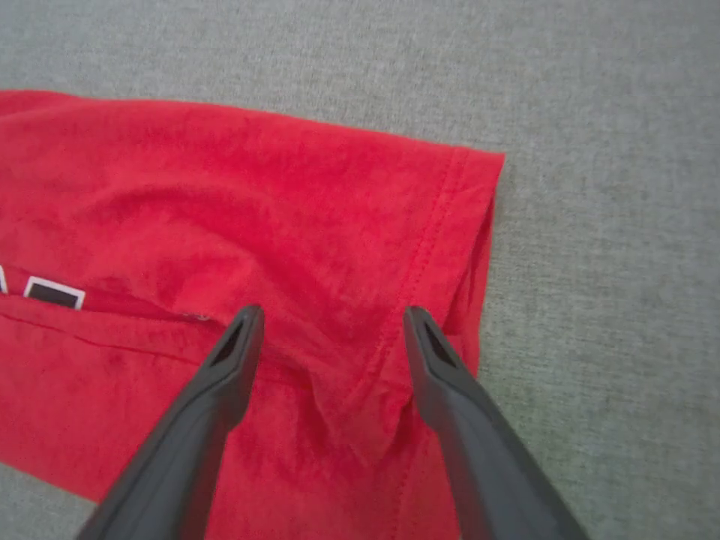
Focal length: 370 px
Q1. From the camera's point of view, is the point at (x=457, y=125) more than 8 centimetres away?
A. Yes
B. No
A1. A. Yes

